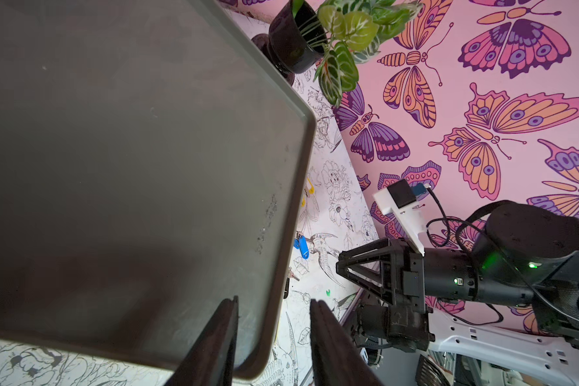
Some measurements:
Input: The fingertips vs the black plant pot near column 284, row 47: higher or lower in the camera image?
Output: The fingertips are lower in the camera image.
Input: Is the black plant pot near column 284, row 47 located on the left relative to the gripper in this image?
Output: no
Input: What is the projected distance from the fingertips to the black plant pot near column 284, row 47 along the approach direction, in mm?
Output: Measured along the approach axis, the fingertips are short of the black plant pot near column 284, row 47 by 337 millimeters.
